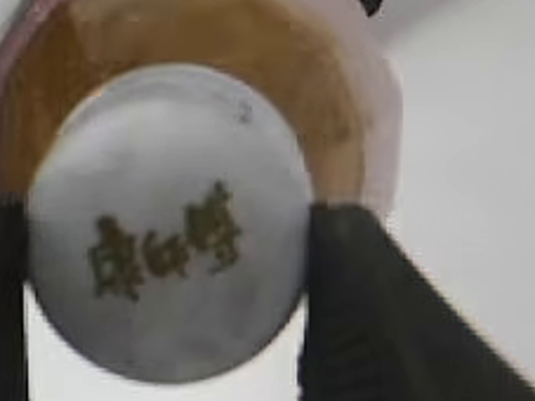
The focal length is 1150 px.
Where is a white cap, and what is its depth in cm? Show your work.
Location: (168, 204)
Endpoints: (150, 381), (183, 67)
Apparent size = √((183 − 150)² + (381 − 67)²) = 316 px
Physical size ≈ 3.1 cm
Distance from the camera = focal length × physical size ÷ apparent size = 1150 × 3.1 ÷ 316 = 11.3 cm
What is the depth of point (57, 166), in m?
0.110
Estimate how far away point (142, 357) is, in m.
0.111
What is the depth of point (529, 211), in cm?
32.9
